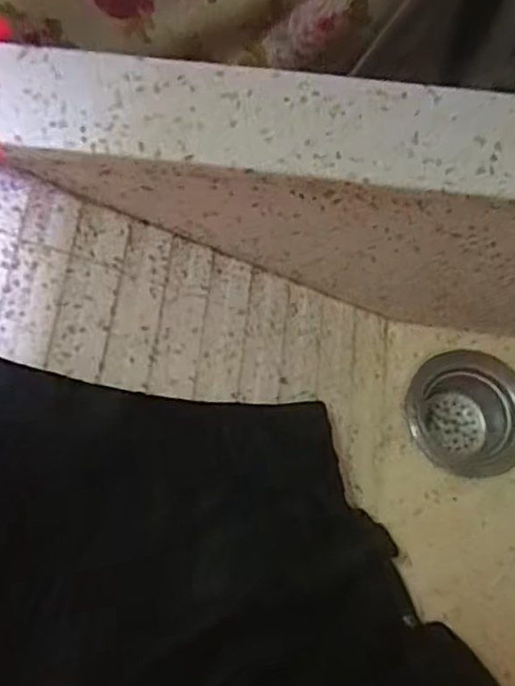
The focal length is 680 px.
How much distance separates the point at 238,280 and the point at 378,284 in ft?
0.36

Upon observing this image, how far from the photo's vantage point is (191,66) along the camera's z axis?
0.42 meters

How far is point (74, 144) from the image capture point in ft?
1.33

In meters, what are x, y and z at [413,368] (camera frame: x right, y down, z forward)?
(0.134, 0.021, 0.582)

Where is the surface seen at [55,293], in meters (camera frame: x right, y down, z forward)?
(-0.132, -0.032, 0.443)

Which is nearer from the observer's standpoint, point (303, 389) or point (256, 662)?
point (256, 662)

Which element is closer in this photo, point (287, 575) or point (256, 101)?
point (256, 101)

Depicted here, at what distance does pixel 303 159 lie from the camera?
1.328 ft

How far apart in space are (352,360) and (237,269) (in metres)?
0.12

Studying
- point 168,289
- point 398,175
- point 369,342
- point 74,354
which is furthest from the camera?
point 369,342

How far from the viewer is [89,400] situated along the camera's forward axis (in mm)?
419

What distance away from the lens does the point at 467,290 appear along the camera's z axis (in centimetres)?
52.2

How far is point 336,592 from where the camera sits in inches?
18.46

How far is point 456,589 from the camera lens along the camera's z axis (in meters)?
0.52

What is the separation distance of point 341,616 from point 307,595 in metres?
0.03

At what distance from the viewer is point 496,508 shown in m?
0.54

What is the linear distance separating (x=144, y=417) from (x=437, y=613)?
0.881 feet

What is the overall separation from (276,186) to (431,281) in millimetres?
160

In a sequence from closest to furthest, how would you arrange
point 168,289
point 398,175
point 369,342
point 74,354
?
point 398,175 → point 74,354 → point 168,289 → point 369,342

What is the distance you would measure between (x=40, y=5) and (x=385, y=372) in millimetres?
414

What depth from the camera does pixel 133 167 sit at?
42.3 cm

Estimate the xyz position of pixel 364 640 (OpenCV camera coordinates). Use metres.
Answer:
(0.074, 0.204, 0.472)

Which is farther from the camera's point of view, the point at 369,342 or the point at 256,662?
the point at 369,342
